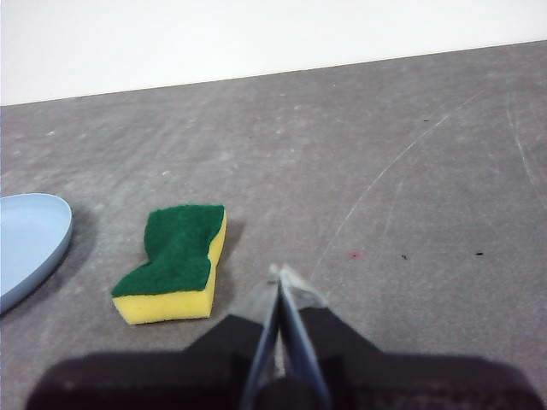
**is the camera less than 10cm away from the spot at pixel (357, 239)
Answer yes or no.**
no

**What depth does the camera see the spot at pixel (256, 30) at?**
71.9cm

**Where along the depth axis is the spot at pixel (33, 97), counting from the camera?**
85.1cm

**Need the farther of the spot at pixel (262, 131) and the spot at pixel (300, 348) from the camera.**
the spot at pixel (262, 131)

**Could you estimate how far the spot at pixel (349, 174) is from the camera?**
40.6cm

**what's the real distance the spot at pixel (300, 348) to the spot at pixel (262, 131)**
46.7cm

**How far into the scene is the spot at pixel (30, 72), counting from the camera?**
81.7cm

